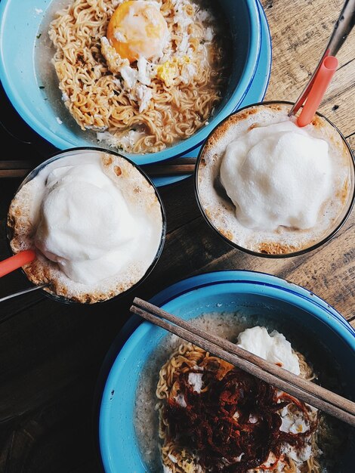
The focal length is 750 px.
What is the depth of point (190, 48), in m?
0.49
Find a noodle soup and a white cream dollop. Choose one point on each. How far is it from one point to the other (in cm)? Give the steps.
Noodle soup: pixel (212, 379), depth ≈ 47.2 cm
White cream dollop: pixel (84, 224), depth ≈ 39.3 cm
Difference in the image plane ≈ 12.0 cm
Depth difference = 47.2 − 39.3 = 7.9 cm
Straight-line distance = √(difference in the image plane² + depth difference²) = √(12.0² + 7.9²) = 14.4 cm
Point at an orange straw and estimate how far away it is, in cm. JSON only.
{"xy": [317, 90], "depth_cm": 37.6}
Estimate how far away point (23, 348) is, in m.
0.50
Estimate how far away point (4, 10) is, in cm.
45.3
